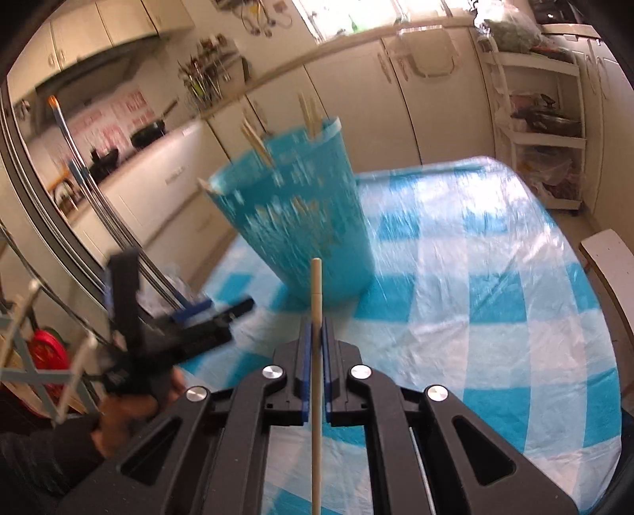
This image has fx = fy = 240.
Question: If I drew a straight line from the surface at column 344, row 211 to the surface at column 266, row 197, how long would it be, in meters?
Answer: Approx. 0.064 m

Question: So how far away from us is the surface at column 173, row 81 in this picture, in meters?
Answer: Approx. 1.316 m

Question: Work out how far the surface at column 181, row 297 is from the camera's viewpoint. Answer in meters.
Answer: Approx. 0.666 m

